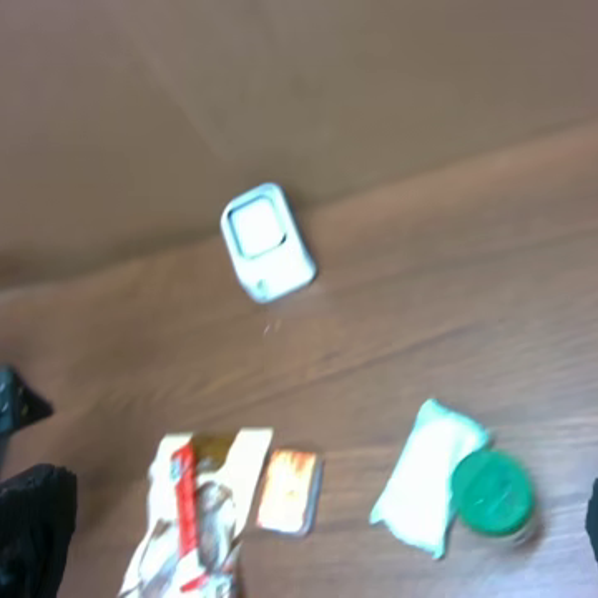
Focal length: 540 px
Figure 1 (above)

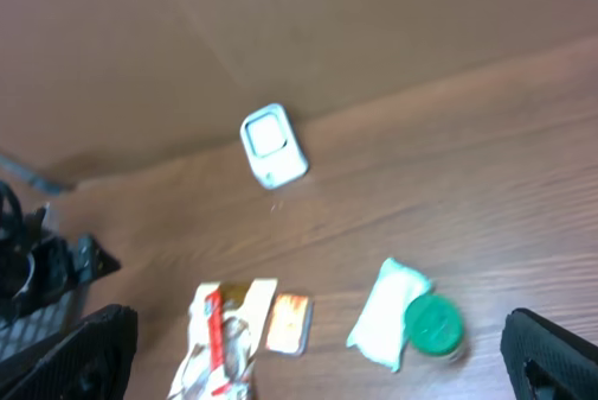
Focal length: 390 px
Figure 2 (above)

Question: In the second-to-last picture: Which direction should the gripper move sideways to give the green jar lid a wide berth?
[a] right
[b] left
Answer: [b] left

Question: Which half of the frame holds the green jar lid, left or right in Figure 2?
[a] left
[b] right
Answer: [b] right

